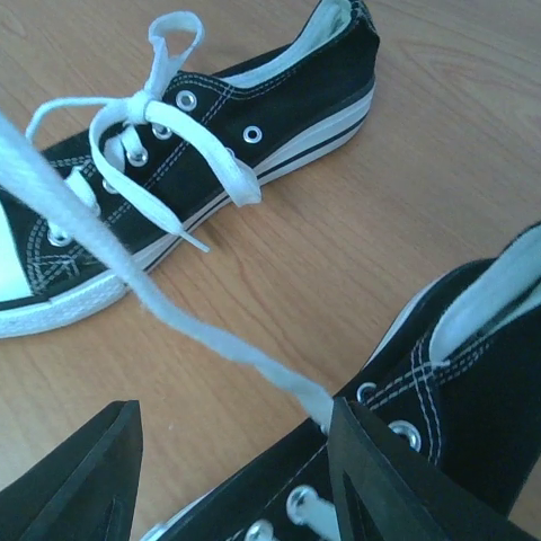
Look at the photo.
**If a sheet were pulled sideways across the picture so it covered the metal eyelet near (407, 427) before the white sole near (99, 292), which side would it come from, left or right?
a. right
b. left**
a. right

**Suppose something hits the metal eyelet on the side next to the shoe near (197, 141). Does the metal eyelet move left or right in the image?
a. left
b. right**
b. right

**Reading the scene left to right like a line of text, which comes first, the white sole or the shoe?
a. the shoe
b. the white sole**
b. the white sole

